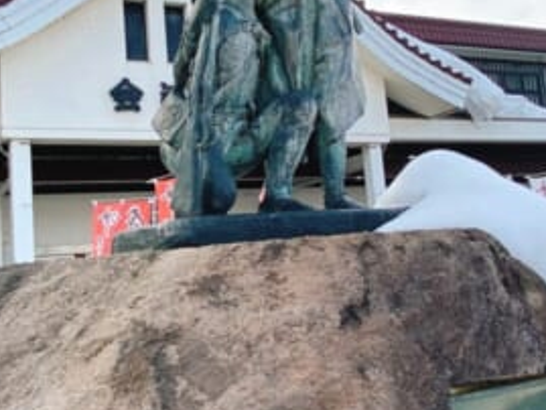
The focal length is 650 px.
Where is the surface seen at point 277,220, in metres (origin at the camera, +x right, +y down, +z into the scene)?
(0.01, 0.06, 2.49)

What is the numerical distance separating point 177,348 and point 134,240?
90 cm

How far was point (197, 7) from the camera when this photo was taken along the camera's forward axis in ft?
9.13

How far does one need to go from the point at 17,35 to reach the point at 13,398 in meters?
6.59

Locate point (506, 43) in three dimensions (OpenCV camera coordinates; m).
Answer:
(5.09, -3.55, 14.27)

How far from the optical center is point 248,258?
2.01 m

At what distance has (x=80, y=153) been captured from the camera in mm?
9565

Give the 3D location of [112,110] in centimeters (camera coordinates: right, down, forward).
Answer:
(-209, -123, 832)

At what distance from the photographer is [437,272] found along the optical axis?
2.05 meters

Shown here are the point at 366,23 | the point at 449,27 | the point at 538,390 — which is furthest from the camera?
the point at 449,27

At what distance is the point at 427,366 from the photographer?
73.7 inches

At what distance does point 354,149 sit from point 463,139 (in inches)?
69.7

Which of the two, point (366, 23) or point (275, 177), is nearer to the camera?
point (275, 177)

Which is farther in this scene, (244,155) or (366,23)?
(366,23)

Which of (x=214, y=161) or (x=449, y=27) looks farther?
(x=449, y=27)

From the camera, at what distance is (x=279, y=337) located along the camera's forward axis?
1834mm

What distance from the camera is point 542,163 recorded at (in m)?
13.4

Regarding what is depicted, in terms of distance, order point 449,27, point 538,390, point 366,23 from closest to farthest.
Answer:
point 538,390 < point 366,23 < point 449,27

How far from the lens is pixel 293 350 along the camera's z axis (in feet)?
5.95

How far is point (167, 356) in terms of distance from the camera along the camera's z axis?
5.89ft

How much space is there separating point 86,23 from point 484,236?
7368 millimetres

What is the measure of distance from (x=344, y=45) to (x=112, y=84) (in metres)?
6.03

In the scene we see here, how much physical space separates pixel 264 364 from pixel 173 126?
1487 mm
